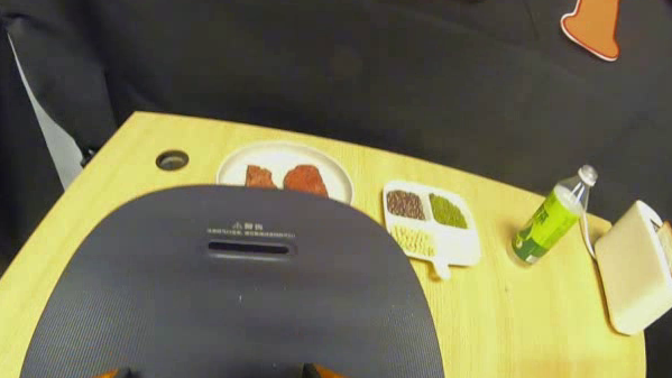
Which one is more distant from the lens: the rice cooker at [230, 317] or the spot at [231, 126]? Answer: The spot at [231, 126] is further.
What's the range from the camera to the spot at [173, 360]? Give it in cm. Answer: Roughly 13.6cm.
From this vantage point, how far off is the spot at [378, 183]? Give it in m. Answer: Estimated at 0.614m.
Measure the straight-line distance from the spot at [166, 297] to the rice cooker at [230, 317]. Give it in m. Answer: About 0.037m apart.
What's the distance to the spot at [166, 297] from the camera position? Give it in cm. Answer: Its depth is about 16.2cm.
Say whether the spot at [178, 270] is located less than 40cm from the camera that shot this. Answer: yes
